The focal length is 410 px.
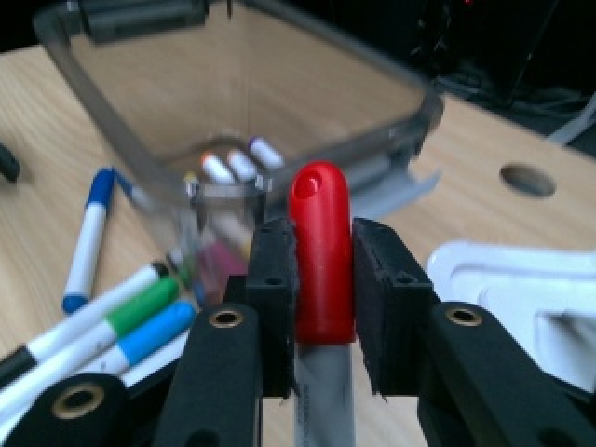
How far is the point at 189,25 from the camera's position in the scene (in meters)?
0.322

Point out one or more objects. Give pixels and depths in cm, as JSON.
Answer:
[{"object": "red marker", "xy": [319, 252], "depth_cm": 10.1}]

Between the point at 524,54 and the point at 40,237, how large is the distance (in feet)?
6.151

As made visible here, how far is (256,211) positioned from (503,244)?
0.782ft

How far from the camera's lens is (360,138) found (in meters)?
0.181

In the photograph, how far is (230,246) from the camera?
17.6 centimetres

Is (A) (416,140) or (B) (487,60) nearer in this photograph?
(A) (416,140)

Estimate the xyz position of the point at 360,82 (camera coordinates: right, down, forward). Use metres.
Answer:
(0.040, -0.089, 0.258)

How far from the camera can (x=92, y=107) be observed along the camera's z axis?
18.4 centimetres

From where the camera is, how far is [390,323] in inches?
2.96

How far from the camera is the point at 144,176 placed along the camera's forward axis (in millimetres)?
151

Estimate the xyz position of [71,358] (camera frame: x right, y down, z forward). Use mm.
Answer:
(-123, 74, 216)

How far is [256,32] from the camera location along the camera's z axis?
328 mm

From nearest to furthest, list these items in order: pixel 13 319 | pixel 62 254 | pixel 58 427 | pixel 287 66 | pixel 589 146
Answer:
pixel 58 427 → pixel 13 319 → pixel 62 254 → pixel 287 66 → pixel 589 146

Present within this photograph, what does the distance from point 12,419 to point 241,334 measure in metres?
0.201

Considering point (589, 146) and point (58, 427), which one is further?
point (589, 146)

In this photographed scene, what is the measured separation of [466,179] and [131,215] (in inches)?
11.51

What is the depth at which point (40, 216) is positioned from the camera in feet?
1.001
